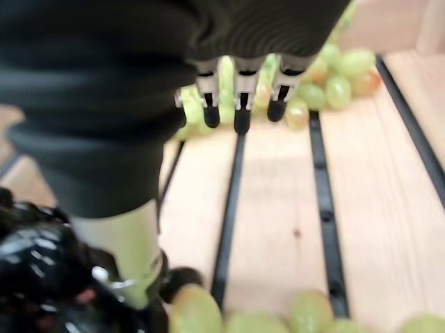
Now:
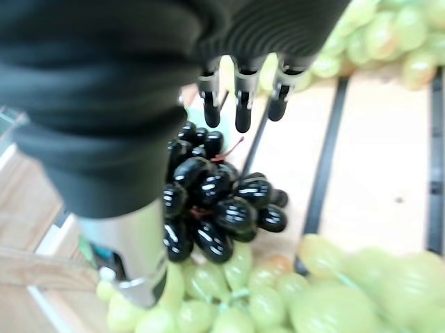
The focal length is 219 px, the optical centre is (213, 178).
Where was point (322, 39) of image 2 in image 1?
on the gripper
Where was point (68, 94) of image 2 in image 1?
on the gripper
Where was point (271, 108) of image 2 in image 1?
on the gripper
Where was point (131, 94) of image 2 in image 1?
on the gripper
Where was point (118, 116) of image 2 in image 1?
on the gripper
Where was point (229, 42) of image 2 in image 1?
on the gripper
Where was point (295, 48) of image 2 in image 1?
on the gripper
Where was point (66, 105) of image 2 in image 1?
on the gripper
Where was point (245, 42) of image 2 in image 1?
on the gripper
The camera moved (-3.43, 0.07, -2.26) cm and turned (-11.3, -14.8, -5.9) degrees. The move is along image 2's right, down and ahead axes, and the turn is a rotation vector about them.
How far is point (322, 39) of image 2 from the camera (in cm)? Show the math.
Same point in image 1: it moves with the camera, so can't triangulate
Estimated depth ≈ 7.7 cm
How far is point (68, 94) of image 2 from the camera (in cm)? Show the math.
Same point in image 1: it moves with the camera, so can't triangulate
Estimated depth ≈ 4.2 cm
